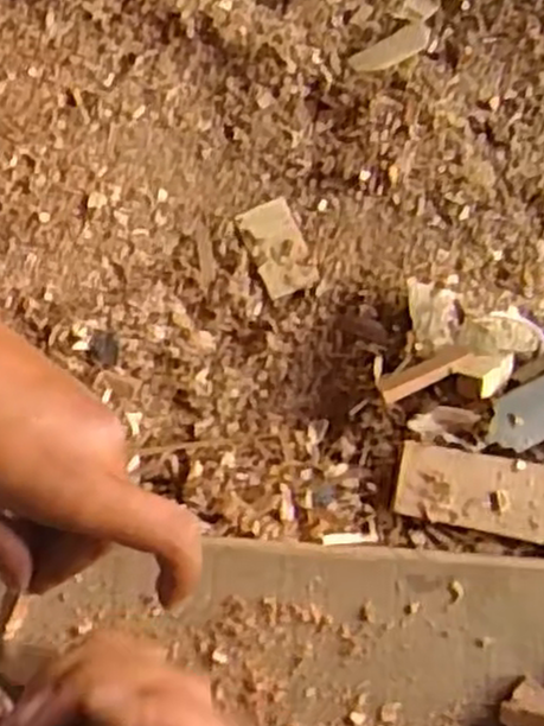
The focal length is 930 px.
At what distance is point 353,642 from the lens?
15.95 inches

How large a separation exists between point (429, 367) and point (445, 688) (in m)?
0.143

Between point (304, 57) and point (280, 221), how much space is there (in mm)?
91

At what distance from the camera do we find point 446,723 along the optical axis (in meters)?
0.403

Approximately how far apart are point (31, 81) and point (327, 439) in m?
0.238

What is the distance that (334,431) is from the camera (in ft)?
1.493

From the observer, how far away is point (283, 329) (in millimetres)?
470

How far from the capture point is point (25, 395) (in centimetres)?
32.1

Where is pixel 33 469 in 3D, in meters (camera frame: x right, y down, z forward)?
(-0.080, 0.035, 0.310)

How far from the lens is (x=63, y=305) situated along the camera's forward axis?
0.462 meters

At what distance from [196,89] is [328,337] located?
15.1 centimetres

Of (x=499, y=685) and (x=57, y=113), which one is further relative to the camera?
(x=57, y=113)

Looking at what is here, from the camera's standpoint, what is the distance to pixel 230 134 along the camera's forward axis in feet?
1.608

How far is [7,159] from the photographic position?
471 millimetres

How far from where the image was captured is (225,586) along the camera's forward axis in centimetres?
40.3

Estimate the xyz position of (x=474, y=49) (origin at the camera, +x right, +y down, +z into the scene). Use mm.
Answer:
(109, -168, 503)

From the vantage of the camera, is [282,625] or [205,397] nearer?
[282,625]

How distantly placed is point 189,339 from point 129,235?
62 mm

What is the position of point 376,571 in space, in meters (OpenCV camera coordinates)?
(0.045, 0.090, 0.409)

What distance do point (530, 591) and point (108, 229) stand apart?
265 millimetres

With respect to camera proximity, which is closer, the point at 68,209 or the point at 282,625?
the point at 282,625
